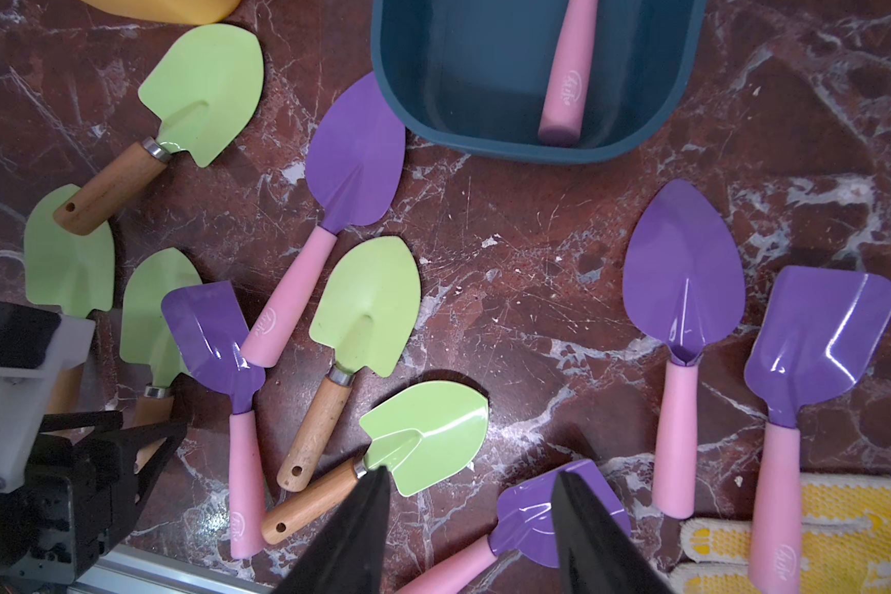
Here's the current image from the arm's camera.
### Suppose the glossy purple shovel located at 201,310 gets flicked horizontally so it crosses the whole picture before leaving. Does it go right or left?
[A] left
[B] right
[B] right

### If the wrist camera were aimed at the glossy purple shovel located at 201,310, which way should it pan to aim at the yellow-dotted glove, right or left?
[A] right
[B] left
[A] right

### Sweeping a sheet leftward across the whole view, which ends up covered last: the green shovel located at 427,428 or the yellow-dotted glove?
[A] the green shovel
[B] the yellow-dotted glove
[A] the green shovel

